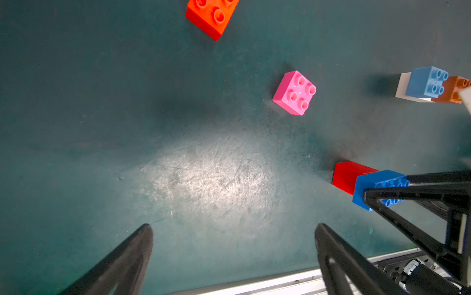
Which way should the camera pan to push the blue brick at (427, 78) out of the frame as quickly as possible: right or left?
left
If a robot told to pick up whichever of the blue brick at (427, 78) or the pink square brick at (296, 90) is on the right grabbed the wrong one, which did it grab?
the pink square brick
